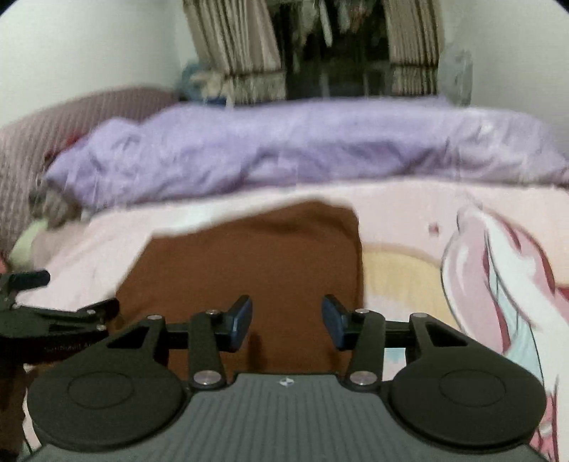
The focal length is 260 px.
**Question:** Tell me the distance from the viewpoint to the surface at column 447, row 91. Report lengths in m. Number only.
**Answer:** 1.78

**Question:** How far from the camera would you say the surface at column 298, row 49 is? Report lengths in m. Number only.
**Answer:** 2.53

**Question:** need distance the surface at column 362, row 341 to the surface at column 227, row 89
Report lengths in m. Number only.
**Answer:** 2.52

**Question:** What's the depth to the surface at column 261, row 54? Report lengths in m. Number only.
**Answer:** 1.96

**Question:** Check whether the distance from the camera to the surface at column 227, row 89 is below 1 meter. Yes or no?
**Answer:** No.

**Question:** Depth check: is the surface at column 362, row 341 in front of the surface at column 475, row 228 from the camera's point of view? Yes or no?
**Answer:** Yes.

